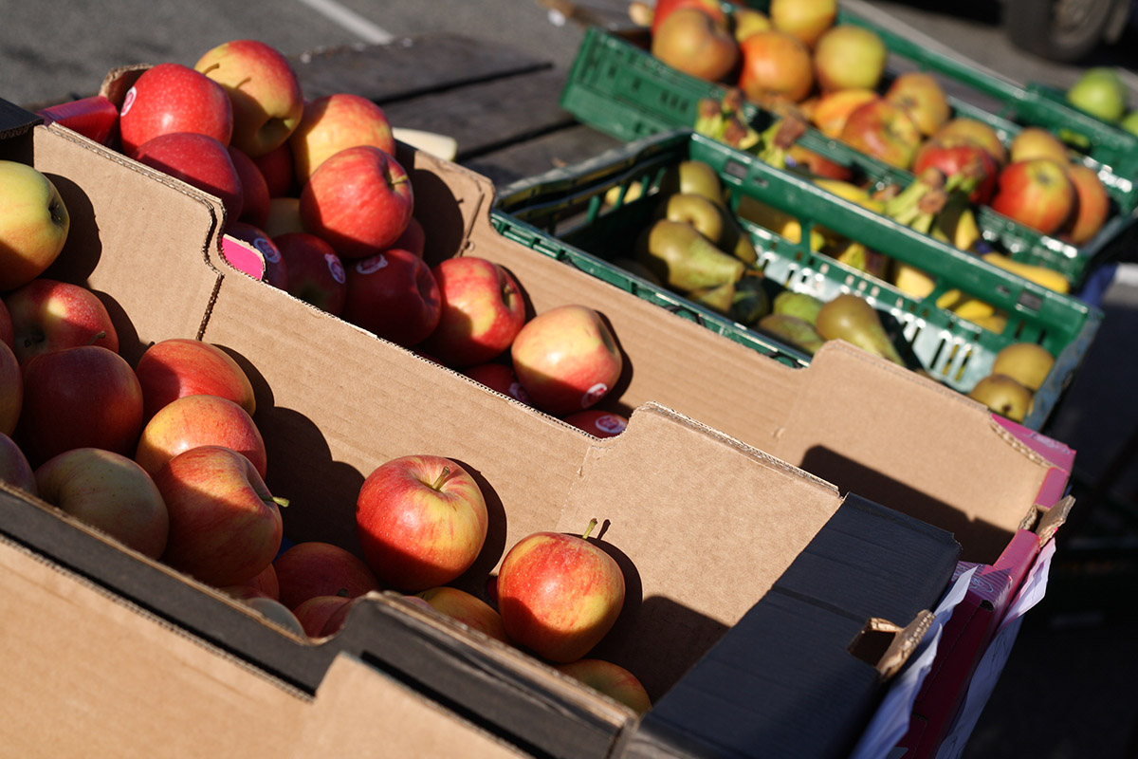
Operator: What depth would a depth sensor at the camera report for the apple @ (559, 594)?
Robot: ~797 mm
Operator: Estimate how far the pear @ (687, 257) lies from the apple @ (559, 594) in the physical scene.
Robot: ~480 mm
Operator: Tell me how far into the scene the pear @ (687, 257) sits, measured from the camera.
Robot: ~1213 mm
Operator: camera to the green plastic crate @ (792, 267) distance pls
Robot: ~1313 mm
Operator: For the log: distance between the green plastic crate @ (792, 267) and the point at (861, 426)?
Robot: ~405 mm
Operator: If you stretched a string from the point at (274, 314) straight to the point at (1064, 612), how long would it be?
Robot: ~912 mm
